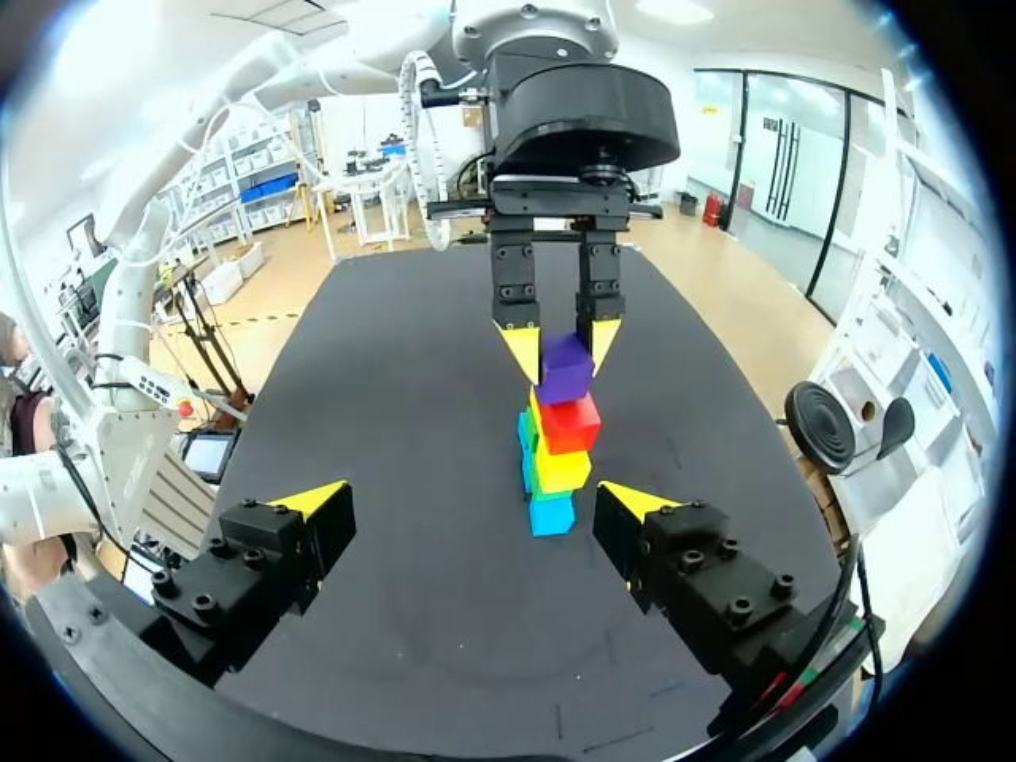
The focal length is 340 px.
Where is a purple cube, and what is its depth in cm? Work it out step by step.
Location: (565, 361)
Edge pixels: (564, 337), (564, 400)
Size in the image = 400 - 337 = 63 px
Actual size ≈ 3.8 cm
Distance from the camera = focal length × actual size / size in the image = 340 × 3.8 / 63 = 20.5 cm
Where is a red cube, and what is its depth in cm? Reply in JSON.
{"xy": [569, 427], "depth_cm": 19.7}
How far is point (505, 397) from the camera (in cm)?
37.2
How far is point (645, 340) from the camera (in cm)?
44.3
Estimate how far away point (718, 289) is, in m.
2.159
